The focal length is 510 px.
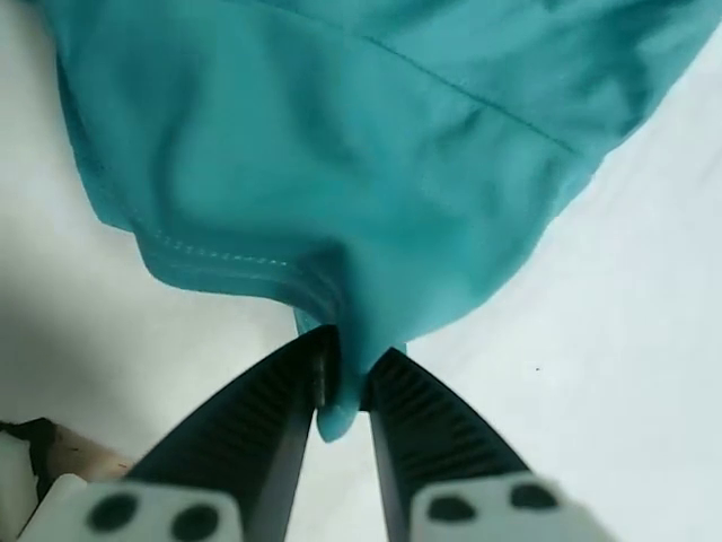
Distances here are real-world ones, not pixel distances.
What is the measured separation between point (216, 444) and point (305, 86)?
0.305ft

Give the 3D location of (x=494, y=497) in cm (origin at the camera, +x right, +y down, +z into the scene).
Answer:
(1.8, 3.3, 7.5)

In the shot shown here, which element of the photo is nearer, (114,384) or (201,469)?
(201,469)

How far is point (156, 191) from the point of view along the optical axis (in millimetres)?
137

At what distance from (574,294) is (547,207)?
1.41 inches

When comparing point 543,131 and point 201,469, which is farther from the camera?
point 543,131

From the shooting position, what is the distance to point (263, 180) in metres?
0.141

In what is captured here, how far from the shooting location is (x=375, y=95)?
0.457 ft

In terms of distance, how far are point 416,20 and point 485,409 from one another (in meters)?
0.126

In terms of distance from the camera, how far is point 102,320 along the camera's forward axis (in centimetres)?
15.6

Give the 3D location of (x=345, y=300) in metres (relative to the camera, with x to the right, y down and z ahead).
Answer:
(-0.007, 0.008, 0.141)

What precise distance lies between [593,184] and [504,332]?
2.13 inches

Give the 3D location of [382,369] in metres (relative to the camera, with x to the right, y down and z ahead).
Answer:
(0.003, 0.024, 0.121)

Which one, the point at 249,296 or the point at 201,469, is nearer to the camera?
the point at 201,469

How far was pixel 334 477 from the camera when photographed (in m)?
0.183

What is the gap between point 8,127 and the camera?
0.136 m

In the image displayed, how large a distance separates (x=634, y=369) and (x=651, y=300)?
1.03 inches

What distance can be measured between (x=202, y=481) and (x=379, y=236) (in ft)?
0.272

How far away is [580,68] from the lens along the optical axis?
0.142 metres

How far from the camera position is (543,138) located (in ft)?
0.481

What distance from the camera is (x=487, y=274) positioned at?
0.500 ft
